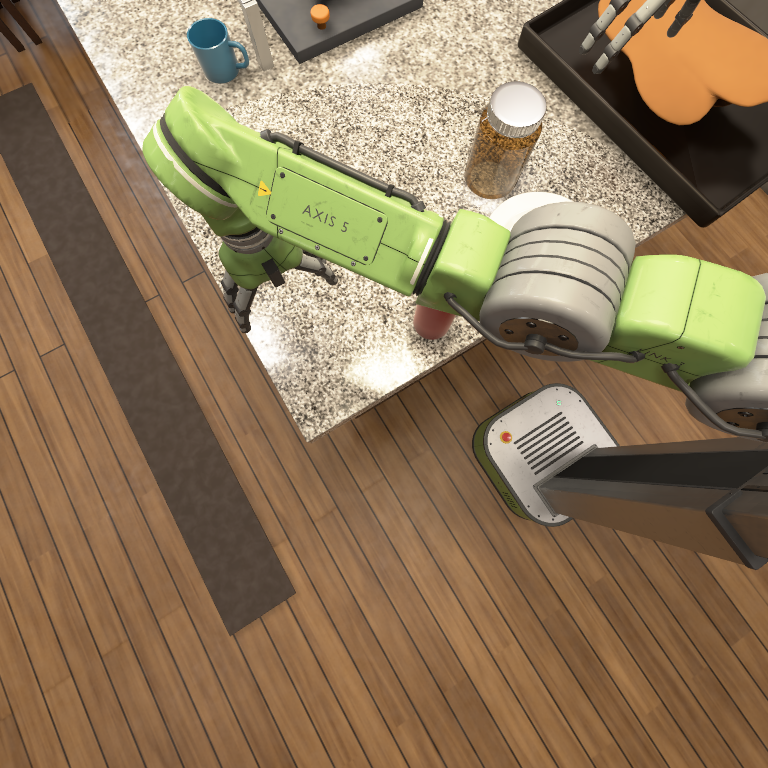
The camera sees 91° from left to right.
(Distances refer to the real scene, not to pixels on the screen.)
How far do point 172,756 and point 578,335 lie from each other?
6.774 feet

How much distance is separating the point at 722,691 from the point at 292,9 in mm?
2703

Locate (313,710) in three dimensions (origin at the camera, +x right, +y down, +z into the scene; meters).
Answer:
(-0.273, 1.265, 1.444)

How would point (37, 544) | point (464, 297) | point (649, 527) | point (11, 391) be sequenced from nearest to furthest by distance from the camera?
point (464, 297) → point (649, 527) → point (37, 544) → point (11, 391)

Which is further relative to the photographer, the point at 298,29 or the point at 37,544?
the point at 37,544

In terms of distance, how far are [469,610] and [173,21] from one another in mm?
2120

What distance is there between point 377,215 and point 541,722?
6.389 ft

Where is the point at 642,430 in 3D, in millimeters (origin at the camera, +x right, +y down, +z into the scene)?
(1170, 211, 1687)

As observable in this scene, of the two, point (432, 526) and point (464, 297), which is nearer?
point (464, 297)

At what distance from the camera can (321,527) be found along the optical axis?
1585 mm

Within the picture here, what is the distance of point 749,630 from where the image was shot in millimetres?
1520

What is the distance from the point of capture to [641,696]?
57.74 inches

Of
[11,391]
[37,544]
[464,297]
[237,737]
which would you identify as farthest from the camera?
[11,391]

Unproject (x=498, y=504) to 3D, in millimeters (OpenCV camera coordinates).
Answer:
(496, 521, 1613)

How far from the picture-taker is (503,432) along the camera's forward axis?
142.7cm

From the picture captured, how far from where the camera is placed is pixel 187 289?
180.6 cm

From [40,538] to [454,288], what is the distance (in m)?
2.089

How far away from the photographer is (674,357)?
265 mm

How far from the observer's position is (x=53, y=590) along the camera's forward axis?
1522 millimetres

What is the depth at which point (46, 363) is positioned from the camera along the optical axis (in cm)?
172.1

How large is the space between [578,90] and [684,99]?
0.219 m

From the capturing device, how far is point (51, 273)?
181.5cm
